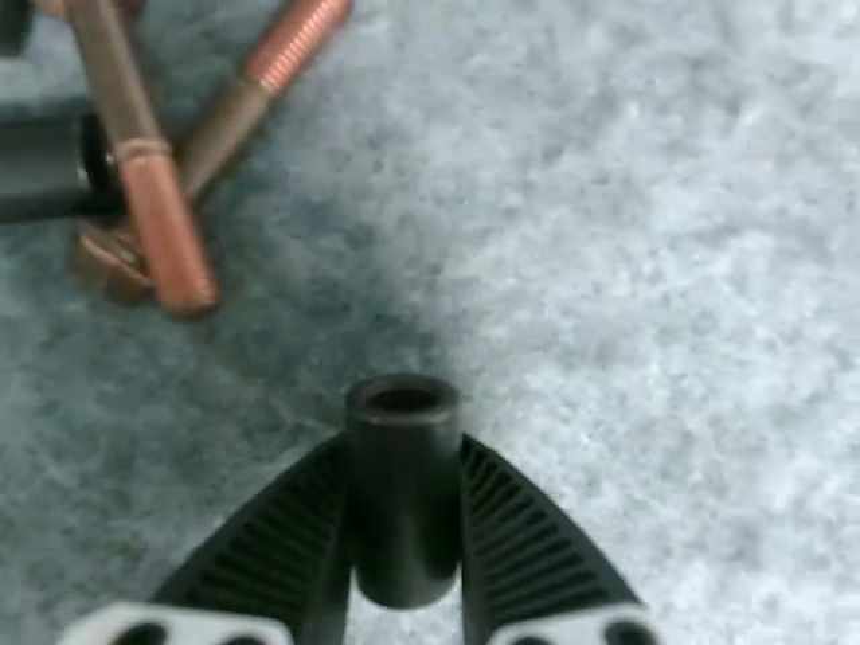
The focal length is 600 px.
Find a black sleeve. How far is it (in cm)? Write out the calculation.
Position in the image: (401, 518)
Edge pixels: (403, 374), (403, 609)
Size in the image = 609 - 374 = 235 px
Actual size ≈ 4.0 cm
Depth = focal length × actual size / size in the image = 600 × 4.0 / 235 = 10.2 cm
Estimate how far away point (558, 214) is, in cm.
12.6
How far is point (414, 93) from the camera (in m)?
0.123
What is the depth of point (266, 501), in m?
0.096
